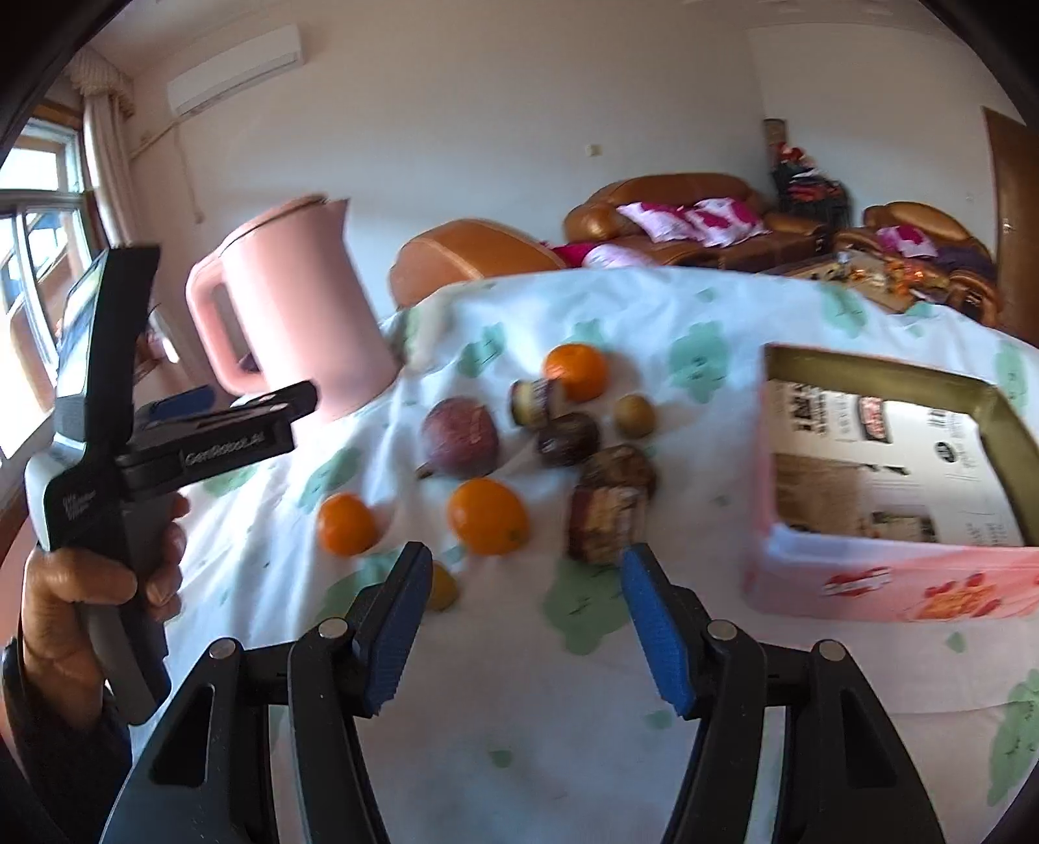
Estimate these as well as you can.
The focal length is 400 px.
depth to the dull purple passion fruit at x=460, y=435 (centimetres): 21.4
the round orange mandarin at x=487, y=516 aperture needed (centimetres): 4.0
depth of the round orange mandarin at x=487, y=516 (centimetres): 17.9
